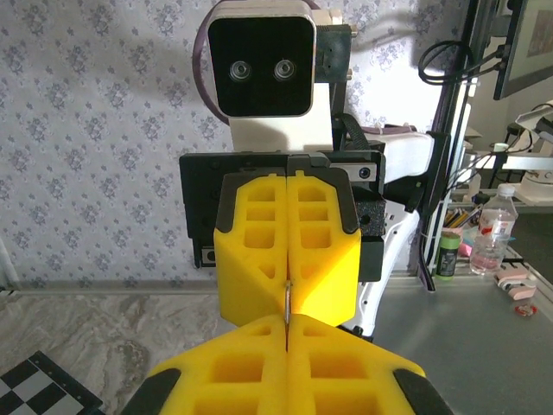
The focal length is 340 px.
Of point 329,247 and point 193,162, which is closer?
point 329,247

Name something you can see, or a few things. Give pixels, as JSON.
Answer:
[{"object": "clear bottle", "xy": [493, 237]}]

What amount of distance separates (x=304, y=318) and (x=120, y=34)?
695 mm

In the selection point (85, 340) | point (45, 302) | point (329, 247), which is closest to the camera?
point (329, 247)

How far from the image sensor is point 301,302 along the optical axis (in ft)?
0.31

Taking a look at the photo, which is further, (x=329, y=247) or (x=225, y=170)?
(x=225, y=170)

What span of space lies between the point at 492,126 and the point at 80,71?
354.7cm

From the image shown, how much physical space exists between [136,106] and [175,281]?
0.43 meters

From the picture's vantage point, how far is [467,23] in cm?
59.0

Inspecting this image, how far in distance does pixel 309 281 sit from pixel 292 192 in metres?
0.04

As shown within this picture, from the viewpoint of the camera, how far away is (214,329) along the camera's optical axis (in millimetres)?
672

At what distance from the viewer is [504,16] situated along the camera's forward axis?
57.6 centimetres

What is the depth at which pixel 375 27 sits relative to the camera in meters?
0.61

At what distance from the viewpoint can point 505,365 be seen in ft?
1.95

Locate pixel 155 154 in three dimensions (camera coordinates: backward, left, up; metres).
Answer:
(-0.711, 0.264, 0.113)

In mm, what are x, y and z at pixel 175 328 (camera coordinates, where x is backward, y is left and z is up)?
(-674, 209, -241)

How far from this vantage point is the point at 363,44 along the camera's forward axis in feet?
2.04

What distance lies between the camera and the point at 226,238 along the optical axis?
0.11 metres
